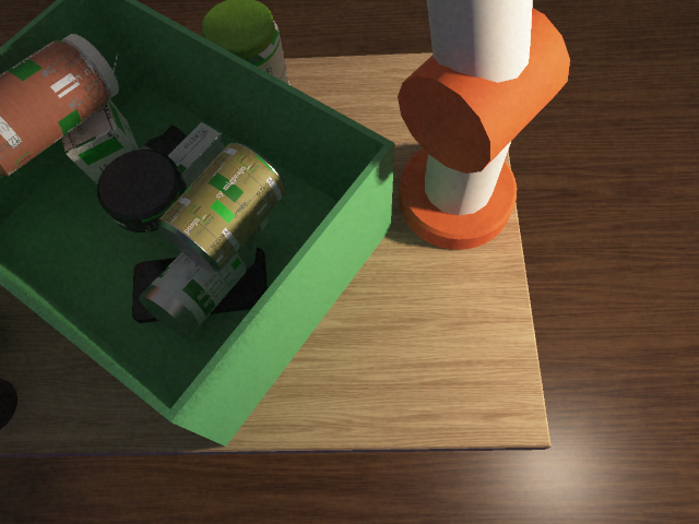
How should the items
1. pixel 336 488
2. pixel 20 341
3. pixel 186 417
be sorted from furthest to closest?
1. pixel 336 488
2. pixel 20 341
3. pixel 186 417

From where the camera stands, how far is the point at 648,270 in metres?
1.487

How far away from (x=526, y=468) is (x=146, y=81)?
112.3 cm

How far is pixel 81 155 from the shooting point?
0.621m

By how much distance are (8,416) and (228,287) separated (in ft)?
0.873

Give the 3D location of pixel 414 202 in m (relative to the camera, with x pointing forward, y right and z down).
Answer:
(0.646, 0.073, -0.067)

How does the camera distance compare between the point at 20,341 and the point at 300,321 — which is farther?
the point at 20,341

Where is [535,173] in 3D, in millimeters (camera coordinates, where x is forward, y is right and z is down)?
(1619, 526, -252)

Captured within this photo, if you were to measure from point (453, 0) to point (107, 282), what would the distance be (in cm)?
48.2

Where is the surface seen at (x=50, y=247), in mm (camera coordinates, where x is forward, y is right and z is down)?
(679, -354, -17)

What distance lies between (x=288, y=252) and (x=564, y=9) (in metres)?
1.638

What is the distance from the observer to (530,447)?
570 millimetres

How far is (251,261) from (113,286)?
17.3 centimetres

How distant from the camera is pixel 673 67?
1.747m

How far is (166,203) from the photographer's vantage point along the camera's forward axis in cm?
57.6

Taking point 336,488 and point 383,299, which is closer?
point 383,299

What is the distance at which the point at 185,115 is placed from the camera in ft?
2.458

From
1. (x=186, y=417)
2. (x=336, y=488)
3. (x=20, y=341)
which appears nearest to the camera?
(x=186, y=417)

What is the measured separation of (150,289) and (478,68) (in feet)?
1.201

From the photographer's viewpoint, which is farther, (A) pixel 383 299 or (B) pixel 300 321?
(A) pixel 383 299

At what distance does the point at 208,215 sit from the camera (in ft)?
1.690

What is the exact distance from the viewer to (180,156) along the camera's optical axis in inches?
25.09

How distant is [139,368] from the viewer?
0.615 m
